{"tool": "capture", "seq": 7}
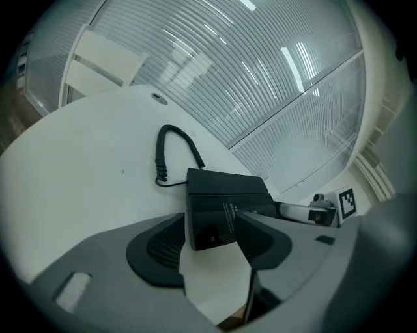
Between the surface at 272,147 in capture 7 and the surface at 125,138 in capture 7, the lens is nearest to the surface at 125,138 in capture 7.
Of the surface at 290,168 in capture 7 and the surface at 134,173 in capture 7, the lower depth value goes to the surface at 134,173 in capture 7.
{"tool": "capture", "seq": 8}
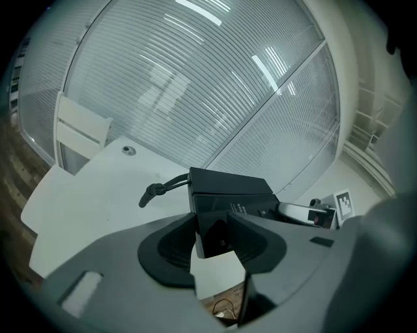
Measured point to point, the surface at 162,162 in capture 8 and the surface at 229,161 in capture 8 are 16.8 inches apart.
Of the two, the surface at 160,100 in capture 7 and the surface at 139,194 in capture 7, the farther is the surface at 160,100 in capture 7.
